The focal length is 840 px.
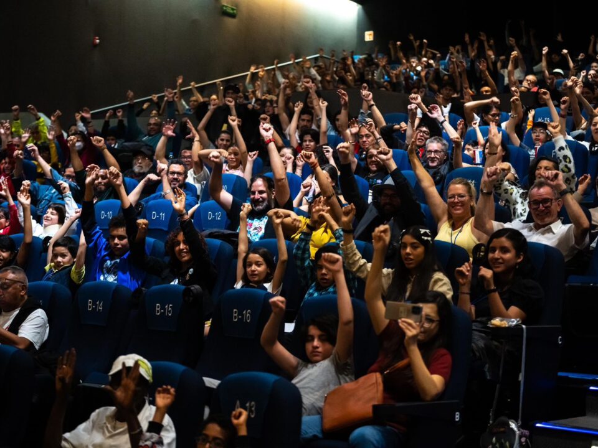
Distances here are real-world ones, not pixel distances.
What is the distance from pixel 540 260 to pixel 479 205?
607 mm

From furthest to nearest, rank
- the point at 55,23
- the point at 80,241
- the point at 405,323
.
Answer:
1. the point at 55,23
2. the point at 80,241
3. the point at 405,323

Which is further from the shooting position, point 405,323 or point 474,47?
point 474,47

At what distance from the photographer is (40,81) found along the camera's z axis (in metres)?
10.4

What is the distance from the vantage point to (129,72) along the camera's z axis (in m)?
11.3

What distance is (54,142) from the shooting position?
8692 mm

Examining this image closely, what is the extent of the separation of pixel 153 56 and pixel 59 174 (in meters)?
4.15

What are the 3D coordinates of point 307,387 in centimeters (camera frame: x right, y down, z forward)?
(3, 62, 318)

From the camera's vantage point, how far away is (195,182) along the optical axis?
265 inches

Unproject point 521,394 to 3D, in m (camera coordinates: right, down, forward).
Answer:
(0.86, 0.66, 3.26)

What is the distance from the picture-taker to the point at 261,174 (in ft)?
18.1

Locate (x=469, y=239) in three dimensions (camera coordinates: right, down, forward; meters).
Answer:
(0.83, 0.07, 4.11)

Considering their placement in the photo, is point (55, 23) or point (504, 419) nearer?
point (504, 419)

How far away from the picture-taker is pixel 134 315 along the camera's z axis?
13.2 feet

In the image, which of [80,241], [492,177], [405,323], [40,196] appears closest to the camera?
[405,323]

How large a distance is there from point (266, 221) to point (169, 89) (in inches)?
236

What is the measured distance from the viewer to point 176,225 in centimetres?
564

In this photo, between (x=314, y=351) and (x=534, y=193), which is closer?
(x=314, y=351)

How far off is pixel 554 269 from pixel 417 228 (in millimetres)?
602

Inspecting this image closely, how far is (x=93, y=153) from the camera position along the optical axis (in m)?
8.16

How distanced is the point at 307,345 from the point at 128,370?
709mm

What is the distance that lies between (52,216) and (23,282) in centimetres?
191

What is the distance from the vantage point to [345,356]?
10.4 feet
